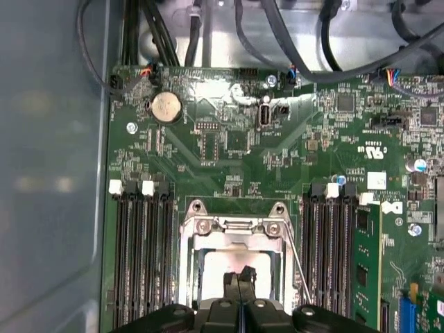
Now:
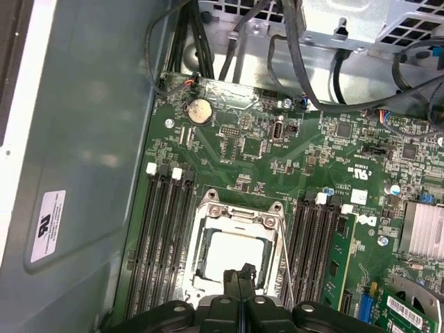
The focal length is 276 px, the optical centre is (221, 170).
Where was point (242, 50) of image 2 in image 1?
[208, 28]
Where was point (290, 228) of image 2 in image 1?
[299, 232]
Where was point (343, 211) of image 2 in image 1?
[361, 202]
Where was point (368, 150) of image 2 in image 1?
[378, 122]
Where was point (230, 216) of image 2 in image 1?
[223, 229]
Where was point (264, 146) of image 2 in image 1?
[252, 137]
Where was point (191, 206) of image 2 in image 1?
[174, 224]
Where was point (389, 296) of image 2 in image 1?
[439, 301]
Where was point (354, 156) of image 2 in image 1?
[362, 132]
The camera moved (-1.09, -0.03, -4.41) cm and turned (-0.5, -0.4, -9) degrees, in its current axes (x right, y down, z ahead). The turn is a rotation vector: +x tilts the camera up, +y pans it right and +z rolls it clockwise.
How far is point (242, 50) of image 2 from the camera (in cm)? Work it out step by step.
Same point in image 1: (208, 28)
Lens distortion: small
Without the rotation = (208, 28) rotated by (0.5, 0.4, 9) degrees = (233, 25)
Shift in y = 25 - 50 = -25 px
Pixels from centre = 25 - 170 = -145 px
Depth = (focal length * move down - pixels from centre * move ahead) / shift = (276 * (-0.03) - (-145) * (-4.41)) / (-25) = (-8.28 - 639.45) / (-25) = -647.73 / (-25) = 25.9 cm
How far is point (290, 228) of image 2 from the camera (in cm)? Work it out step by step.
Same point in image 1: (299, 232)
Lens distortion: small
Without the rotation = (299, 232) rotated by (0.5, 0.4, 9) degrees = (290, 241)
Shift in y = 241 - 228 = 13 px
Pixels from centre = 241 - 170 = 71 px
Depth = (focal length * move down - pixels from centre * move ahead) / shift = (276 * (-0.03) - 71 * (-4.41)) / 13 = (-8.28 - (-313.11)) / 13 = 304.83 / 13 = 23.4 cm
